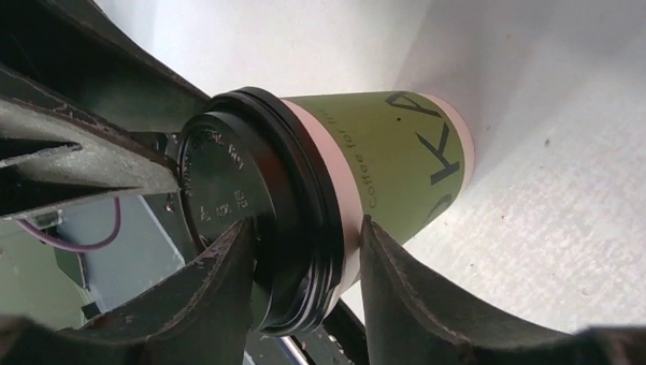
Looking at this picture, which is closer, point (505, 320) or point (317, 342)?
point (505, 320)

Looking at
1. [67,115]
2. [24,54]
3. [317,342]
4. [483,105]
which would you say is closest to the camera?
[67,115]

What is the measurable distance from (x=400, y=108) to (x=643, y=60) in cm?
8.7

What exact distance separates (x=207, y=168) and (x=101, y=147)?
0.121 feet

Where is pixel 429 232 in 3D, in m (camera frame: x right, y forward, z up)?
(0.058, 0.254, -0.027)

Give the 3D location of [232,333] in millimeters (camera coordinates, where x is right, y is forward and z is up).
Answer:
(-19, 98, -32)

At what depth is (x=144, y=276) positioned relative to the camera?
0.593 m

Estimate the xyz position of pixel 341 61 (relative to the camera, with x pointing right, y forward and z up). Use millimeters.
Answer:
(10, 267, 70)

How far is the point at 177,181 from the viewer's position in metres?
0.163

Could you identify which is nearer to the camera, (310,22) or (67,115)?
(67,115)

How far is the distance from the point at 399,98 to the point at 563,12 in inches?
2.77

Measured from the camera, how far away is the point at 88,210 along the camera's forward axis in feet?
2.300

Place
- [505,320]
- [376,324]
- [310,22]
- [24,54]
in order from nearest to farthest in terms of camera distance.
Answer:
[505,320]
[376,324]
[24,54]
[310,22]

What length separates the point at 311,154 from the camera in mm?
141

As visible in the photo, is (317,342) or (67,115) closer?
(67,115)

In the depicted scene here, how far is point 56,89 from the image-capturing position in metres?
0.192

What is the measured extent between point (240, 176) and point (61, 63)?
3.97 inches

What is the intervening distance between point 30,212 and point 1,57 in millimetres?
62

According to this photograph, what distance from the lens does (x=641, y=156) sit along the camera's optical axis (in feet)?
0.571

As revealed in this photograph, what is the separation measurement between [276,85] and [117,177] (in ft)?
0.547

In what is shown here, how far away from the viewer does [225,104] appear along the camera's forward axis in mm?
153

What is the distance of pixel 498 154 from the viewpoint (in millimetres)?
214

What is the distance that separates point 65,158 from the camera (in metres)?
0.161
